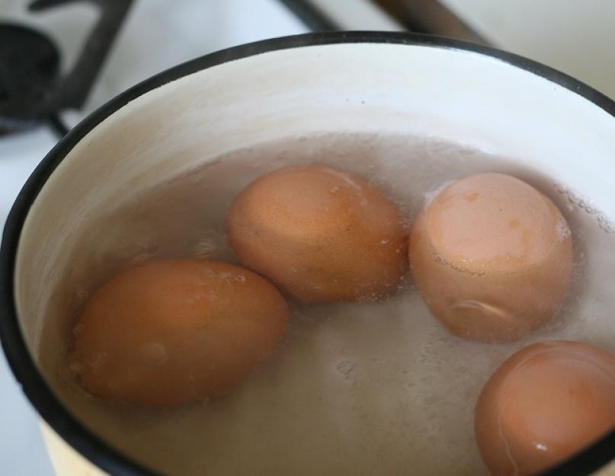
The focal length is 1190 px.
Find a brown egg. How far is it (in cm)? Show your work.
Pixel: (175, 331)
Edge pixels: (72, 356), (286, 307)
Apparent span = sqrt((286 - 72)**2 + (356 - 307)**2) = 220 px
Actual span ~ 5.6 cm
Distance = focal length * actual span / apparent span = 1190 * 5.6 / 220 = 30.3 cm
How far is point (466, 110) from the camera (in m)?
0.338
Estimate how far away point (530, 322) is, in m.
0.308
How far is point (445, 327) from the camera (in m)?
0.313
